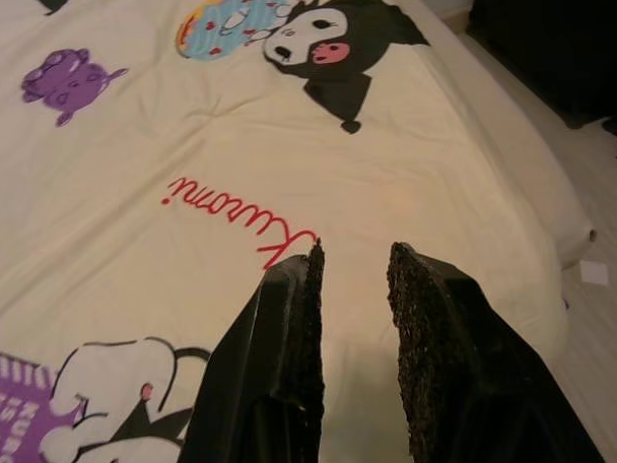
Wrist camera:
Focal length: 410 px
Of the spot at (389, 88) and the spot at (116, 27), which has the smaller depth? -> The spot at (389, 88)
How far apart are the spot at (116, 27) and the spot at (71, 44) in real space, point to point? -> 4.9 cm
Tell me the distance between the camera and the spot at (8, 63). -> 42.7 cm
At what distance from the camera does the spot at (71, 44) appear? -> 43.3 cm
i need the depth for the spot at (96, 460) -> 23.9 cm
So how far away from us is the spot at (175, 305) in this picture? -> 27.4 cm
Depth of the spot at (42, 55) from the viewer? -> 42.8 cm
